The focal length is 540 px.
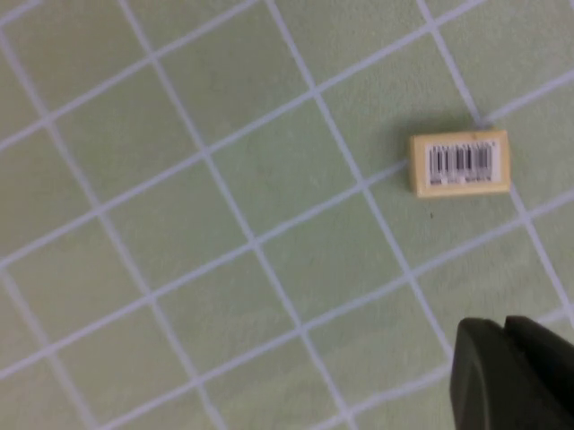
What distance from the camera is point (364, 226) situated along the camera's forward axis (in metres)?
0.210

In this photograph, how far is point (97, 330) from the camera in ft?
0.719

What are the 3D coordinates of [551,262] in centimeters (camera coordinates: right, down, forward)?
(10.5, 1.6, 21.5)

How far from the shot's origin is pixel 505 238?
0.704 ft

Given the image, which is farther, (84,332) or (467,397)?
(84,332)

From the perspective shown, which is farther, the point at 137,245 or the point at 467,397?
the point at 137,245

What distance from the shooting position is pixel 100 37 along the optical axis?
203 millimetres

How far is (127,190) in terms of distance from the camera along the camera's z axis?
211 millimetres

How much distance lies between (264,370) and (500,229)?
0.358 feet

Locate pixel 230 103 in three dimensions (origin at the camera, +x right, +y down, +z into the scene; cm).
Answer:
(-2.0, -4.5, 20.5)

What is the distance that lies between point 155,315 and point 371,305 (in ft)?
0.283

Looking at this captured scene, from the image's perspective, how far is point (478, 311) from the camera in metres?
0.218

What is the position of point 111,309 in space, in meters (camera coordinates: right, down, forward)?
(-0.069, 0.035, 0.218)

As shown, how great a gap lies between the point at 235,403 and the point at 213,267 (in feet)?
0.188

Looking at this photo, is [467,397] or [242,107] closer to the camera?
[467,397]

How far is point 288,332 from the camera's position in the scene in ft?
0.714

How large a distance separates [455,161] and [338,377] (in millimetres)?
97

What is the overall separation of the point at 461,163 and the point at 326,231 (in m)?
0.057

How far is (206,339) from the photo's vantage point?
0.716 ft

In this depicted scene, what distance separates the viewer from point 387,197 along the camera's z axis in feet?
0.684
